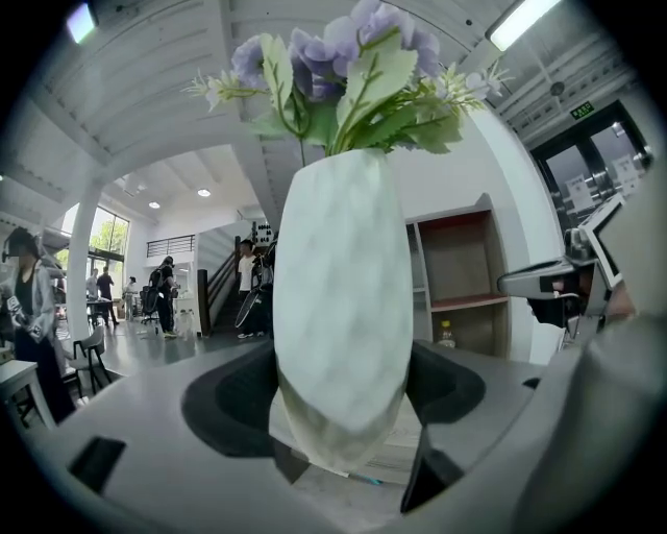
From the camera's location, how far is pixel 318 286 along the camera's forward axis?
2.25 inches

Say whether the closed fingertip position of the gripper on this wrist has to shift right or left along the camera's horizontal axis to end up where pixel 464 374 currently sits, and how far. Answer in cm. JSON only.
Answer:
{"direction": "right", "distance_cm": 3.5}

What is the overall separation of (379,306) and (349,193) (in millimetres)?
44

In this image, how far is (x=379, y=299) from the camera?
0.182ft

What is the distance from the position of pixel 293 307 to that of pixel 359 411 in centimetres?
5.1

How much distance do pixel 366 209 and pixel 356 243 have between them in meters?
0.014

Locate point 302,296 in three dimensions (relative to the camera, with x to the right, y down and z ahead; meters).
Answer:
(-0.013, 0.012, 0.059)

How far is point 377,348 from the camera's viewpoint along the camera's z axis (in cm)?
5.4

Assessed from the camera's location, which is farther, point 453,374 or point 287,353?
point 287,353

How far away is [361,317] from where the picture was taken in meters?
0.054

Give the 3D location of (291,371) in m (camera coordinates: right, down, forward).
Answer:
(-0.019, 0.046, 0.059)

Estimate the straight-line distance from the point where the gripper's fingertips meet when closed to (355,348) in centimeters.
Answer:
6.1

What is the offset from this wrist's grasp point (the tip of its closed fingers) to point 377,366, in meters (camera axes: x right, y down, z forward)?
(0.008, -0.014, -0.056)

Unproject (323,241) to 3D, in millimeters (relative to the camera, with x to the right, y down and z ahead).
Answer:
(-4, -9, 57)

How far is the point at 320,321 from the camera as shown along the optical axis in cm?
5.6

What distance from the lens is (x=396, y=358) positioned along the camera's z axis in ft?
0.186

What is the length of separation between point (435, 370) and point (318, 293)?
0.057m

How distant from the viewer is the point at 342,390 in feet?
0.170

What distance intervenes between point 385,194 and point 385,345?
61 millimetres

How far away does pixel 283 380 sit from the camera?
2.45 inches

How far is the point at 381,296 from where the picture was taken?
56 mm

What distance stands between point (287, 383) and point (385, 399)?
0.144 feet
